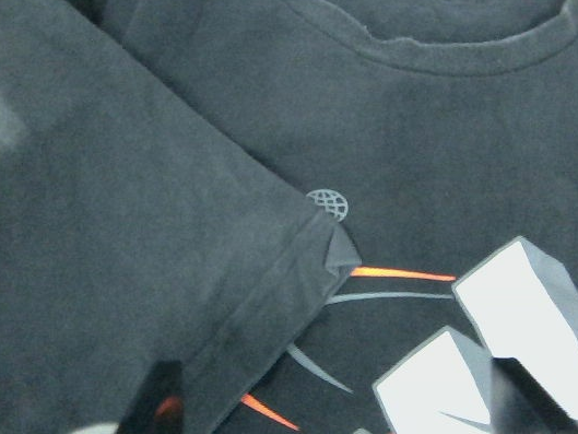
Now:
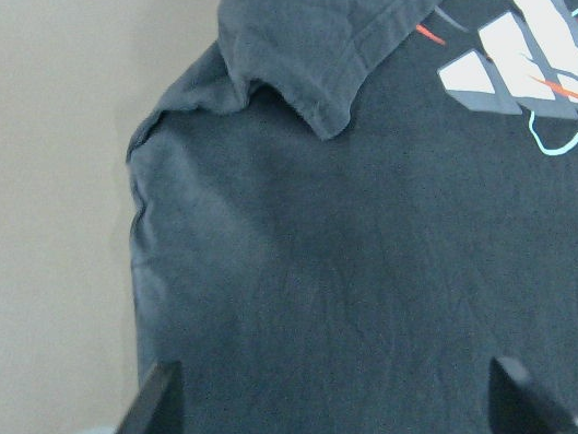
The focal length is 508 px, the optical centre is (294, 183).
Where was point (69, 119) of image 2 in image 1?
out of view
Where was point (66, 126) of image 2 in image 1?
out of view
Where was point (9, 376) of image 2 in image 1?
out of view
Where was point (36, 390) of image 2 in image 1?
out of view
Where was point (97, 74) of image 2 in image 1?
out of view
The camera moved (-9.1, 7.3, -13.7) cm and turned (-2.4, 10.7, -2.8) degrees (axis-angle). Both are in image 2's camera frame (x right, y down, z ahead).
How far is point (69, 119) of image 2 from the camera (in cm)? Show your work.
Same point in image 1: out of view, so can't triangulate
Depth ≈ 25.5 cm
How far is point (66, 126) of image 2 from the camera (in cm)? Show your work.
Same point in image 1: out of view, so can't triangulate
Depth ≈ 25.3 cm
